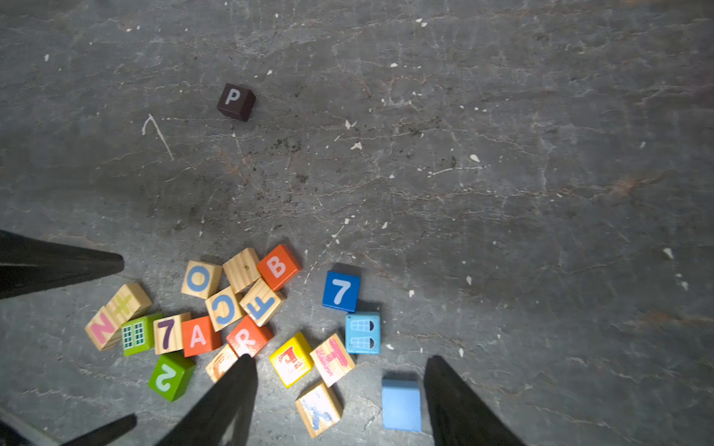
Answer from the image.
width of the plain wooden block at (202, 279) in scene	3.3 centimeters
the blue cube at (400, 394) depth	20.0 centimeters
